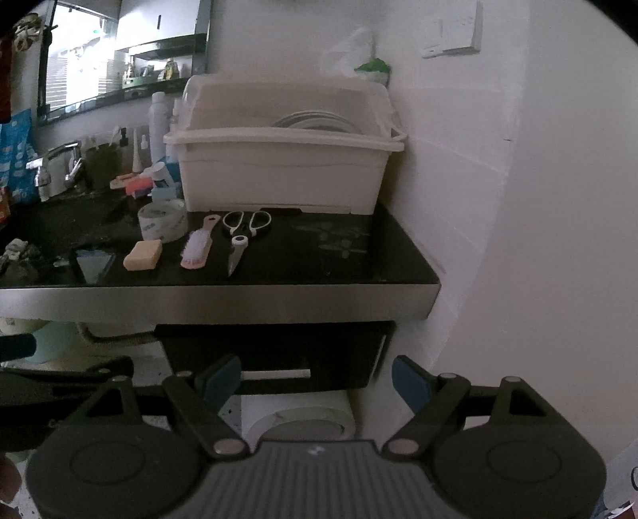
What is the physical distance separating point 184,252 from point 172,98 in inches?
20.46

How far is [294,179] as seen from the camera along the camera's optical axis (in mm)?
498

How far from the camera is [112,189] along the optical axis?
0.612 metres

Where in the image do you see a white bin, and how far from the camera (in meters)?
(298,415), 0.664 meters

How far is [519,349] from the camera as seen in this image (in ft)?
0.845

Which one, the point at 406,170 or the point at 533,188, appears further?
the point at 406,170

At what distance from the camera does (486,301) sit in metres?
0.315

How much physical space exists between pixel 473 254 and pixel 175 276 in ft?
1.270

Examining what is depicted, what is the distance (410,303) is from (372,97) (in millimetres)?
444

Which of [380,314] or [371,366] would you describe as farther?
[371,366]

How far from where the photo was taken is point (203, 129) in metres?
0.410

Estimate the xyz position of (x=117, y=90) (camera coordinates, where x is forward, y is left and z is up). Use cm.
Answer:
(52.1, 54.6, 53.6)

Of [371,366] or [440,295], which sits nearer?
[440,295]

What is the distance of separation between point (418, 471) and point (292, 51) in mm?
836

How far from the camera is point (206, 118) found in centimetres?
45.4

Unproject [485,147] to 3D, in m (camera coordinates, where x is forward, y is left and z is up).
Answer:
(0.287, -0.200, 0.169)

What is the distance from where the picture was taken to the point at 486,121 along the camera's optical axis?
0.273m

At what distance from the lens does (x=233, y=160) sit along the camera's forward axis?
0.453 meters
